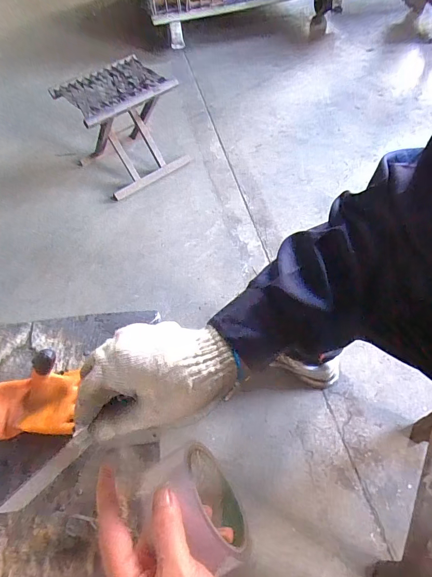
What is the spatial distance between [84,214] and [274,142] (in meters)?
0.78

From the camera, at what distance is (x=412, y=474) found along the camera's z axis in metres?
0.67

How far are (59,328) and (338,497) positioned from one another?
609 millimetres

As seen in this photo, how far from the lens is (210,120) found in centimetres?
146.5

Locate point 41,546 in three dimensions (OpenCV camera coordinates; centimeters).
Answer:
(-21.7, 32.0, 42.5)

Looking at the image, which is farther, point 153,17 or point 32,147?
point 153,17

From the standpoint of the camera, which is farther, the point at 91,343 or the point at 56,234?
the point at 56,234

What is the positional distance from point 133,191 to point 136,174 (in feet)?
0.20

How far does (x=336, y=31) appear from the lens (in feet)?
6.56

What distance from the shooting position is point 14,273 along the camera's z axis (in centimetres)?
104.5

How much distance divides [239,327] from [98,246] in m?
0.90

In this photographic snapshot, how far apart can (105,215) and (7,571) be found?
95.4 cm

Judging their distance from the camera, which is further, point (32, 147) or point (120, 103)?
point (32, 147)

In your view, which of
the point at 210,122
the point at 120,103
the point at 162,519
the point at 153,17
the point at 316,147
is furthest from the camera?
the point at 153,17

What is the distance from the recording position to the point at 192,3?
1.75 m

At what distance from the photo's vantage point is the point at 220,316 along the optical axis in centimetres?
27.6

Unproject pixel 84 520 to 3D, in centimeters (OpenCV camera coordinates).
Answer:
(-16.7, 29.5, 43.5)

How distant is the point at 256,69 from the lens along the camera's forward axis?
1701 mm

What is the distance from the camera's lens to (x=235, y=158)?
4.262 ft

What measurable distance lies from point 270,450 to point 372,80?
1.71 metres

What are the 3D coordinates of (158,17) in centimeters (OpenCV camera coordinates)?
(-28.6, -133.4, 168.6)

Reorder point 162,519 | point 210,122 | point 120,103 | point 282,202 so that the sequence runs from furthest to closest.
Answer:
point 210,122 > point 282,202 > point 120,103 > point 162,519

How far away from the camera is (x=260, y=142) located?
135.1cm
